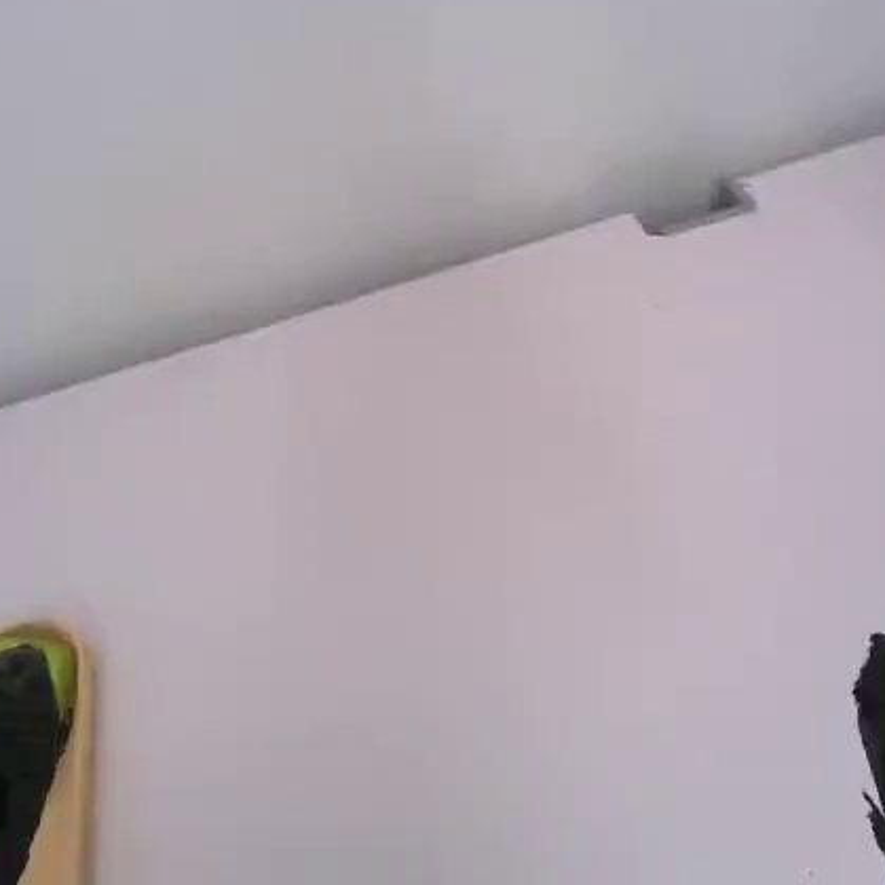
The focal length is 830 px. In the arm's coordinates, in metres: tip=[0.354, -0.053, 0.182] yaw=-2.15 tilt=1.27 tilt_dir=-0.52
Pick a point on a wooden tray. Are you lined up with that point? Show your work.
Wooden tray: at (74, 767)
Spot straight below the gripper: below the picture
Error right in the picture: about -0.195 m
Error up in the picture: about 0.085 m
Picture right, in the arm's axes = (cos(yaw), sin(yaw)) = (cos(-2.15), sin(-2.15)) = (-0.547, -0.837)
Picture up, in the arm's axes = (-sin(yaw), cos(yaw)) = (0.837, -0.547)
Move = error right * picture right + error up * picture up = -0.195 * (-0.547, -0.837) + 0.085 * (0.837, -0.547) = (0.178, 0.117) m
Goal = tip + move = (0.354, -0.053) + (0.178, 0.117) = (0.532, 0.064) m
Distance to move = sqrt(0.178^2 + 0.117^2) = 0.213 m
Lined up (within 0.02 m)? 0.213 >= 0.02, so no
